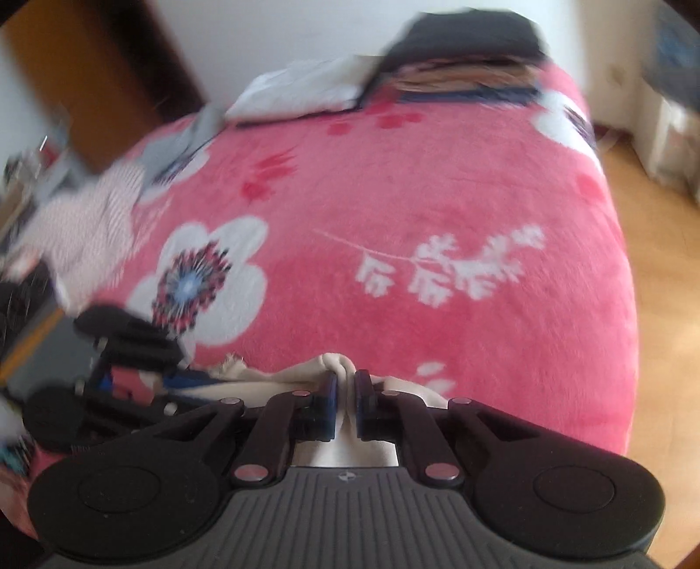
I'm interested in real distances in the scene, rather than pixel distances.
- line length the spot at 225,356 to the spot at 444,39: 53.0cm.
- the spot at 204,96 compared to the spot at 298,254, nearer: The spot at 298,254.
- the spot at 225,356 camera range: 30.0cm.
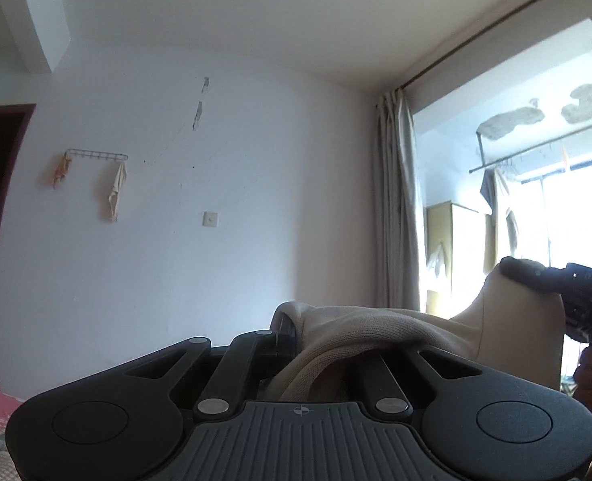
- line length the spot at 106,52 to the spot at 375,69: 204.2cm.
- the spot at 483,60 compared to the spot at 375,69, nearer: The spot at 483,60.
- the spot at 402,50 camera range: 171.9cm.
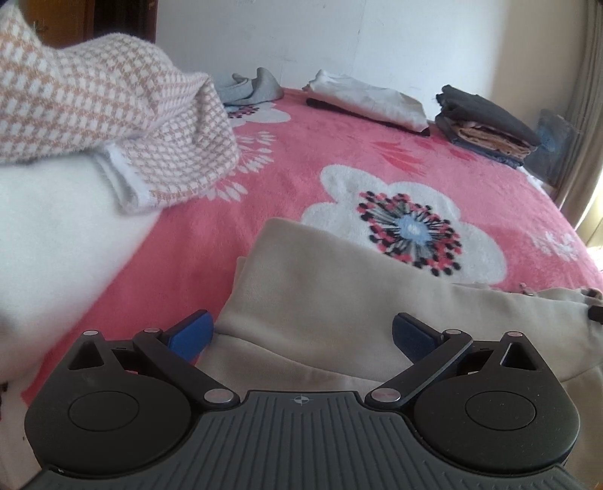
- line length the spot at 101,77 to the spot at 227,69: 152.8cm.
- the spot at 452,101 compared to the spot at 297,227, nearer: The spot at 297,227.
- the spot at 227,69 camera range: 134.4cm.
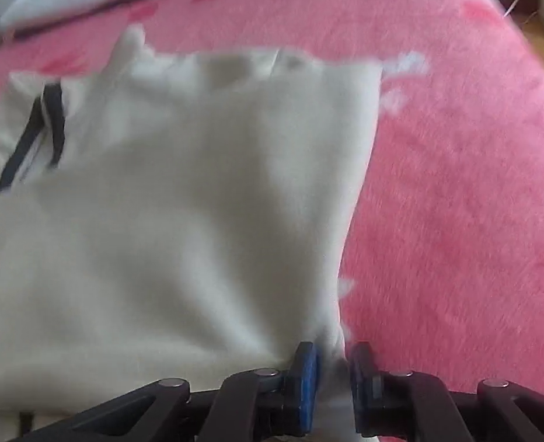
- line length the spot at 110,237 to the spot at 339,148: 12.4cm.
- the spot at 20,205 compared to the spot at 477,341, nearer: The spot at 477,341.
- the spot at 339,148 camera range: 19.8cm.
